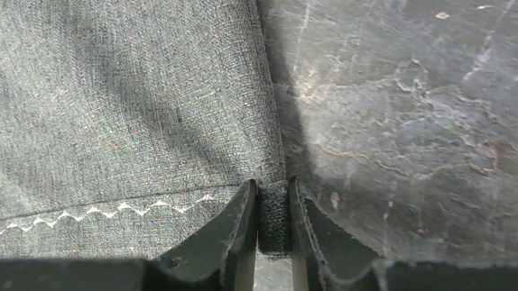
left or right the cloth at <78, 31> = left
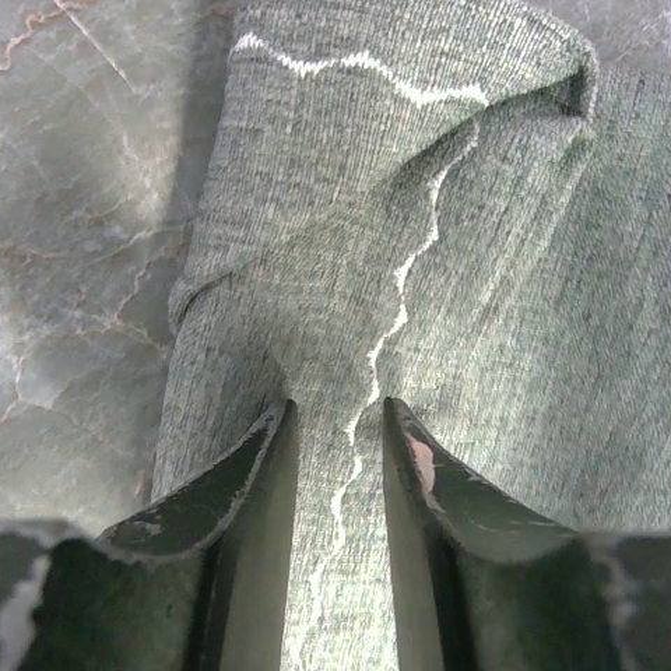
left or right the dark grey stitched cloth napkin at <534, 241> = right
